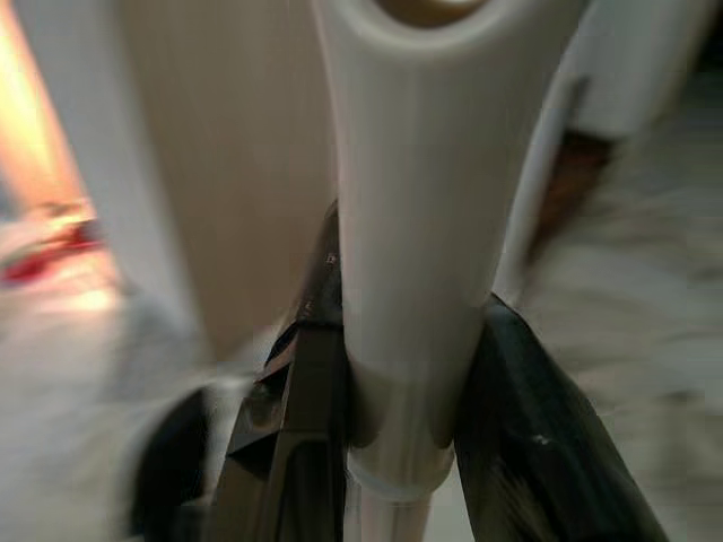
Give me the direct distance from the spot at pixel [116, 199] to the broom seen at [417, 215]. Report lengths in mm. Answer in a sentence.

I get 966 mm.

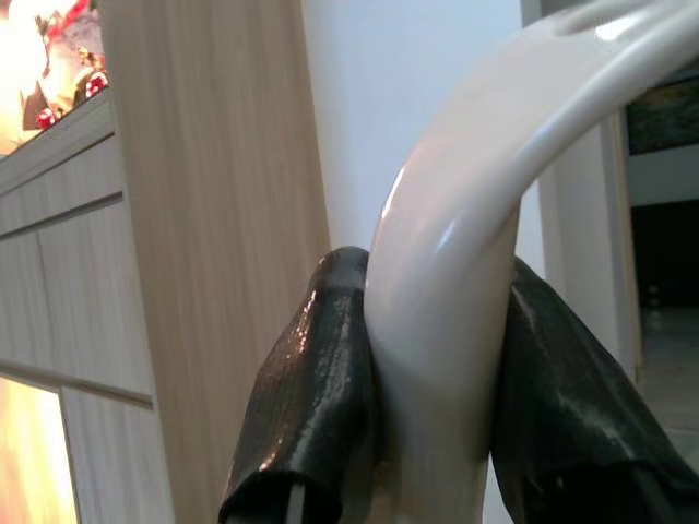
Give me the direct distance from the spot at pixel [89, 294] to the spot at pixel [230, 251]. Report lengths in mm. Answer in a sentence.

I get 242 mm.

